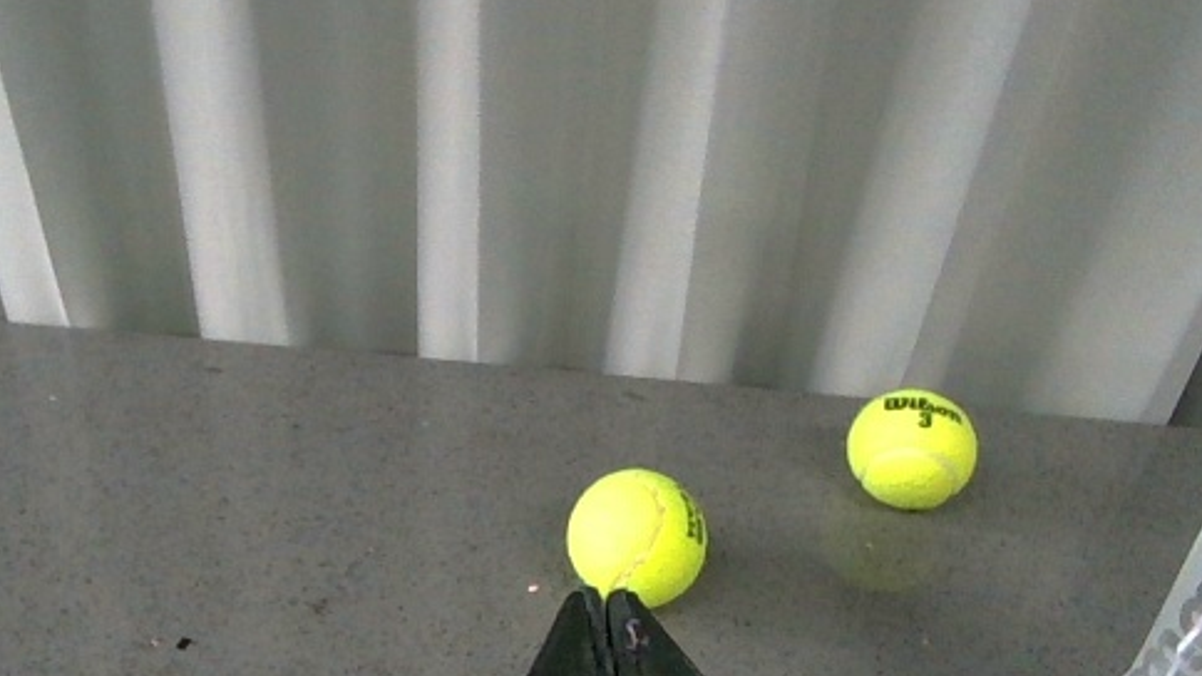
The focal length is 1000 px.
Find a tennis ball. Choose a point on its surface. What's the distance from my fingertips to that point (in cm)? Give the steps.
Where the fingertips would meet: at (582, 631), depth ≈ 10.2 cm
Tennis ball: at (637, 530), depth ≈ 46.2 cm
Forward = object depth - fingertip depth = 46.2 - 10.2 = 36.0 cm
Right of the fingertips ≈ 5.7 cm
Down from the fingertips ≈ 2.9 cm
Distance = √(forward² + right² + down²) = √(36.0² + 5.7² + 2.9²) = 36.6 cm
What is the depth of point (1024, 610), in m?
0.506
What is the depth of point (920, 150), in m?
0.586
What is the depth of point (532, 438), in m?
0.618
